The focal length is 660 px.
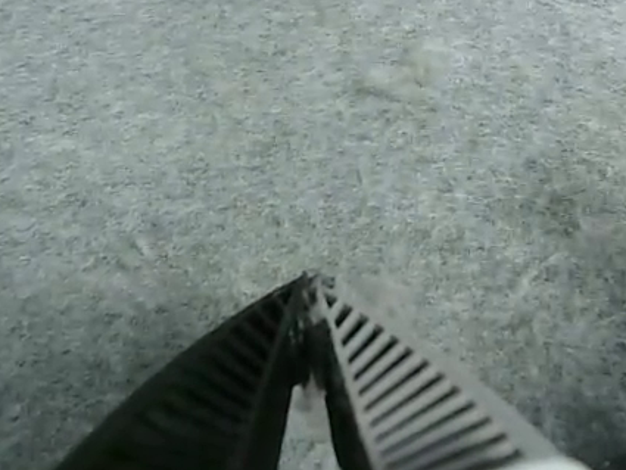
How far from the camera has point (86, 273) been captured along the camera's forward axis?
0.236 meters

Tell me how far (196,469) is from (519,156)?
0.214 metres

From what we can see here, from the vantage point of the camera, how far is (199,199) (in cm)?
25.7

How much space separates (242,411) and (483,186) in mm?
183

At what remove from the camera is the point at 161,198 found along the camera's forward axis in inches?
10.16

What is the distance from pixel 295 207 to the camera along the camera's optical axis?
0.826 feet

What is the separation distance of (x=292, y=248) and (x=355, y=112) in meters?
0.080

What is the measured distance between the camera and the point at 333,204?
0.826ft

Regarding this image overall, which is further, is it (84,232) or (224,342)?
(84,232)

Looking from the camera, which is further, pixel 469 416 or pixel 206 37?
pixel 206 37

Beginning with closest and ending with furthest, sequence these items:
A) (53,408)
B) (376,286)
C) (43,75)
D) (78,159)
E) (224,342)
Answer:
(224,342) < (53,408) < (376,286) < (78,159) < (43,75)

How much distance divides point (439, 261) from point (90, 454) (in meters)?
0.165

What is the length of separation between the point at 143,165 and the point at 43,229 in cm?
4.5

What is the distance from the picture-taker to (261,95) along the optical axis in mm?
297

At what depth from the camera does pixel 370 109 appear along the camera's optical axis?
28.7 cm

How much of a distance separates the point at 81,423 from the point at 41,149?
5.01 inches

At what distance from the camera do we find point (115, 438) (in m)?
0.088

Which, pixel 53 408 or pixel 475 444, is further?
pixel 53 408

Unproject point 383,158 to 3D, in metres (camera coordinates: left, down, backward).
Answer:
(-0.029, -0.031, -0.267)

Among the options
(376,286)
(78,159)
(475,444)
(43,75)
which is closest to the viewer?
(475,444)

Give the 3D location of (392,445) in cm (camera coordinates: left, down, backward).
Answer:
(-1.0, 2.7, -8.8)

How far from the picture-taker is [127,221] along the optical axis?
0.824 feet

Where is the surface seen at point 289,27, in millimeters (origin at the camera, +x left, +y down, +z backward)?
(12, -105, -332)
